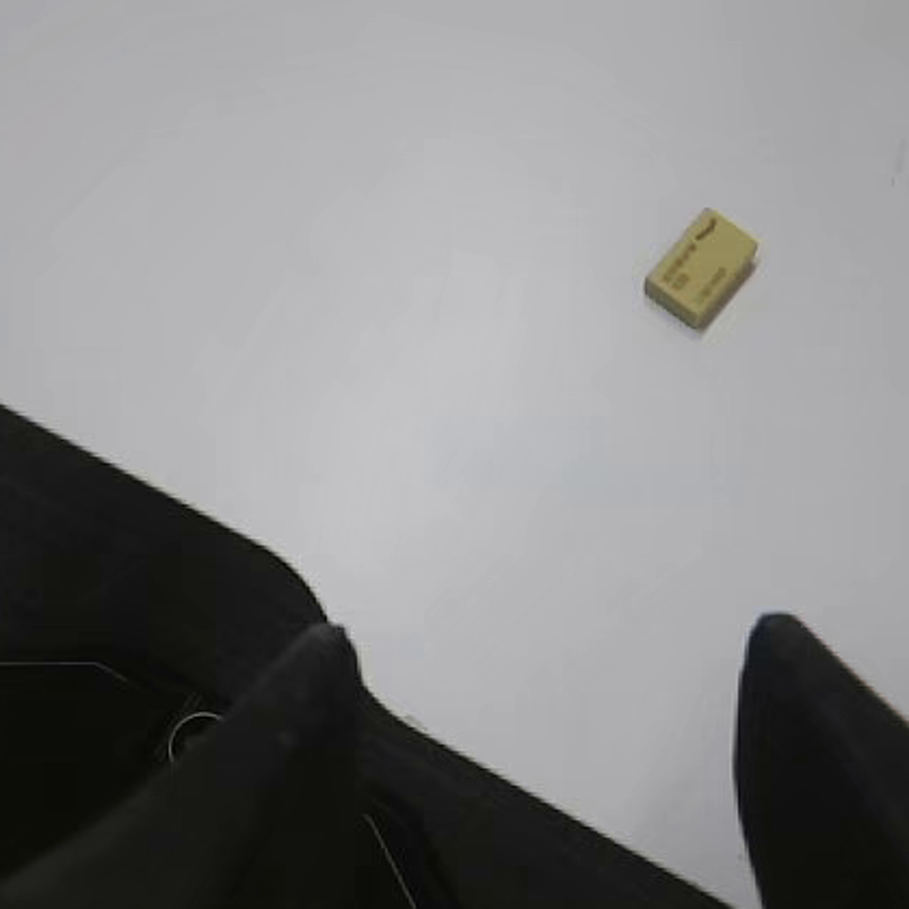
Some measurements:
the eraser near (708, 260) side-to-side offset from the jaws: right: 5.2 centimeters
forward distance from the jaw tips along the approach axis to the eraser near (708, 260): 22.8 centimeters
